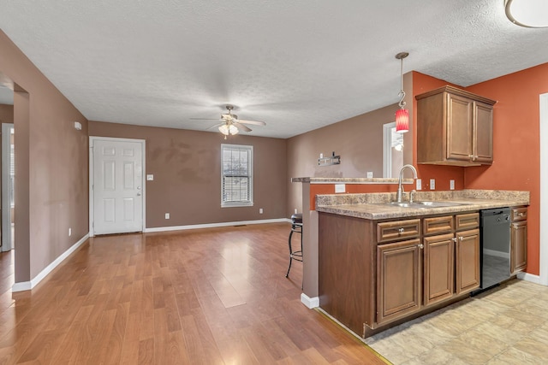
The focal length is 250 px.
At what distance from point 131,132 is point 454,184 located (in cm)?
605

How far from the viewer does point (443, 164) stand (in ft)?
10.2

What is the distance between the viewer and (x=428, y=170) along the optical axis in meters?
3.08

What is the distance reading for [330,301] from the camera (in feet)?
6.99

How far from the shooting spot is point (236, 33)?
2.23 m

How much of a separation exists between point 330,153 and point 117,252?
4.46m

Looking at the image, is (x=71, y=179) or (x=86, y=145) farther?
(x=86, y=145)

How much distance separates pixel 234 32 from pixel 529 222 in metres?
3.77

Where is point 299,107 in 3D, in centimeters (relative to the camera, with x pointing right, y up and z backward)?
(44, 132, -439)

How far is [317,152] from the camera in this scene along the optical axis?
19.8ft

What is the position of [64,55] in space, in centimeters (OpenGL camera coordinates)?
(-214, 131, -257)

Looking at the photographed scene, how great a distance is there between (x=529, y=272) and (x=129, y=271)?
4.77m

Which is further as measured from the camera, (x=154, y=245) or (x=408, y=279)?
(x=154, y=245)

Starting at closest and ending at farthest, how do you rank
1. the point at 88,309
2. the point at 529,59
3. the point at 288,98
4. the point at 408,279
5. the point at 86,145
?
the point at 408,279 → the point at 88,309 → the point at 529,59 → the point at 288,98 → the point at 86,145

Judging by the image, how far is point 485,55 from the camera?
2596mm

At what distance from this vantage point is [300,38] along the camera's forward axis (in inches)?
90.2

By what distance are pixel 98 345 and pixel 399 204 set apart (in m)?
2.70

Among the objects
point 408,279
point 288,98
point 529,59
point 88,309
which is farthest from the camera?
point 288,98

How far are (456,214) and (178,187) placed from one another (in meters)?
5.43

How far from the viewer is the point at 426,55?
103 inches

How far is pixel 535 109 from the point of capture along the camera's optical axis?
280 cm

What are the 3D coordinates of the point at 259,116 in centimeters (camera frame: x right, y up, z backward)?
(-30, 130, -496)
